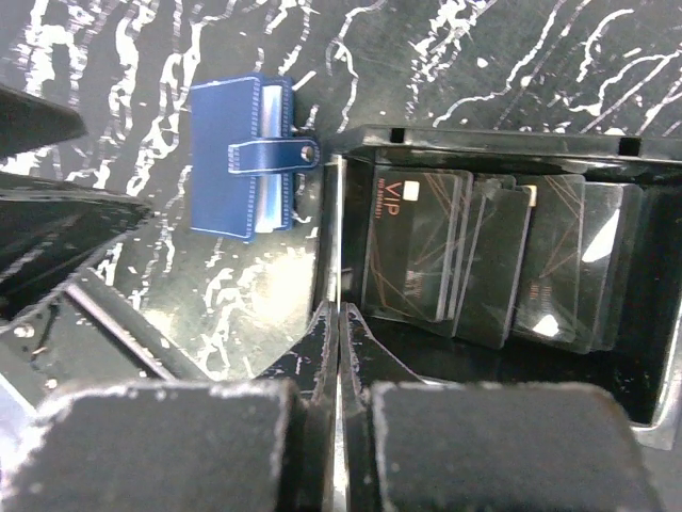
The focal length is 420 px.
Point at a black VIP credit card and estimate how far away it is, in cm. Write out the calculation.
Pixel: (410, 237)
Opposite edges: (401, 313), (419, 170)
Span in the image = sqrt((419 - 401)**2 + (313 - 170)**2) = 144 px
True span ~ 8.8 cm
Distance from the camera = focal length * true span / span in the image = 420 * 8.8 / 144 = 25.7 cm
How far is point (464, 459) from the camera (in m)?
0.031
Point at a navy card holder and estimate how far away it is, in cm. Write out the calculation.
Pixel: (247, 159)
Opposite edges: (255, 74), (256, 233)
Span in the image = sqrt((256 - 255)**2 + (233 - 74)**2) = 159 px
True span ~ 9.9 cm
Distance from the camera = focal length * true span / span in the image = 420 * 9.9 / 159 = 26.2 cm
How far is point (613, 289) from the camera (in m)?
0.211
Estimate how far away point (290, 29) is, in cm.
27.6
